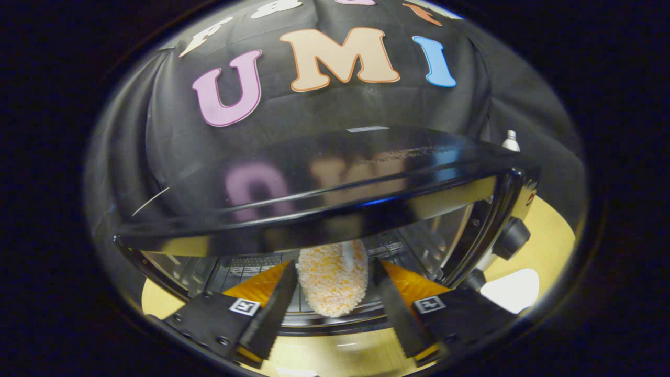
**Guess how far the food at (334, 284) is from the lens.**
94 mm

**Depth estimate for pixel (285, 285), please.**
97 mm

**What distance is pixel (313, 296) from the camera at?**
94 mm

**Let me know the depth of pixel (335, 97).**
439 mm

